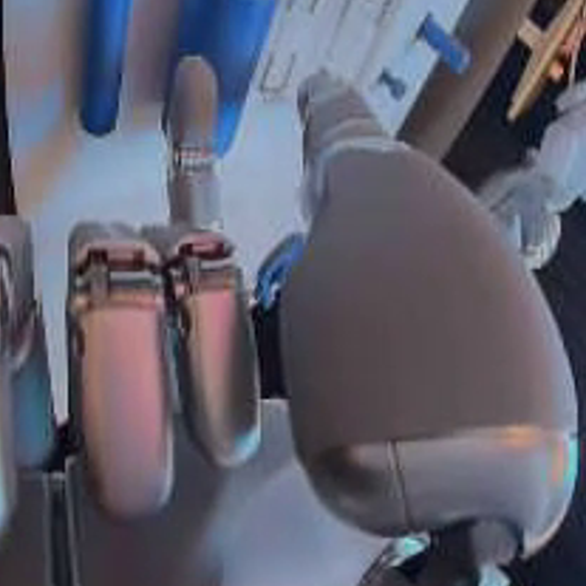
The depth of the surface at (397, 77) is 26.2 centimetres.
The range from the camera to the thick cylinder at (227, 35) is 11.0 centimetres.
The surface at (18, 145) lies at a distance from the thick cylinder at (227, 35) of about 8.3 centimetres.
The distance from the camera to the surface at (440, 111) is 49.5 centimetres.
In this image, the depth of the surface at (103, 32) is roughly 9.1 centimetres.
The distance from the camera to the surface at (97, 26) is 8.9 centimetres.
